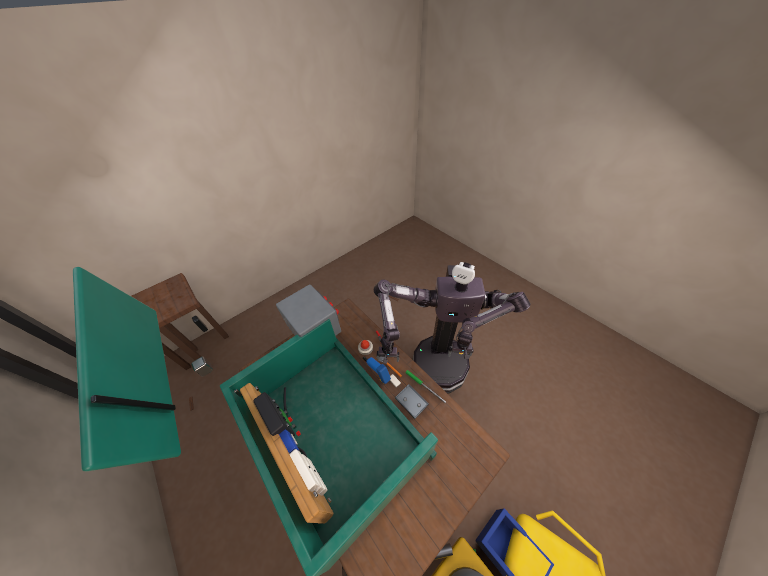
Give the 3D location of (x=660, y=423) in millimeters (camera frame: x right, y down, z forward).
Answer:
(2368, 1160, 2323)

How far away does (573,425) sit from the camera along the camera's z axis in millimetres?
2342

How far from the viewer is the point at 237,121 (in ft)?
7.335

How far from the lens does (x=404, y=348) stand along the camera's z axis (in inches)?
114.19

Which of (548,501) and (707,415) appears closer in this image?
(548,501)

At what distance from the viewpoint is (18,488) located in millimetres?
1316

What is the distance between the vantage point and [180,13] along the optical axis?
68.05 inches

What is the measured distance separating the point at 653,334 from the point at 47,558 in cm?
449.4

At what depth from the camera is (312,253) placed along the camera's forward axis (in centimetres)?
354.5

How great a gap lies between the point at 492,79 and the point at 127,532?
4.479m

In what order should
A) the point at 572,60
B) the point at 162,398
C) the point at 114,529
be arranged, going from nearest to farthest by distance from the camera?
the point at 162,398
the point at 114,529
the point at 572,60

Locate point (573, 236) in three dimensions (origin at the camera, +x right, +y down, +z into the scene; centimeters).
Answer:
(192.6, -52.3, 275.6)

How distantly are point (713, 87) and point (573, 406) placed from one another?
245.0cm

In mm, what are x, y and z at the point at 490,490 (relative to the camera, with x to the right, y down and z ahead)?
(813, 1546, 2071)

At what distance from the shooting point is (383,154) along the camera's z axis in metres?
3.415

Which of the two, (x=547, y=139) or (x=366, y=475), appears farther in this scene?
(x=547, y=139)

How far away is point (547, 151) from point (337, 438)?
297.5 centimetres

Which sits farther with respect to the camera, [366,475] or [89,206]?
[89,206]

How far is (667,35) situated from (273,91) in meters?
2.772

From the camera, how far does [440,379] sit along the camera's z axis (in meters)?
2.394

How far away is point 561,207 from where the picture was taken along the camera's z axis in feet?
8.860

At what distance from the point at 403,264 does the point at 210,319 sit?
2366 millimetres

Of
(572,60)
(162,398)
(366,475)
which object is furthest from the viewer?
(572,60)
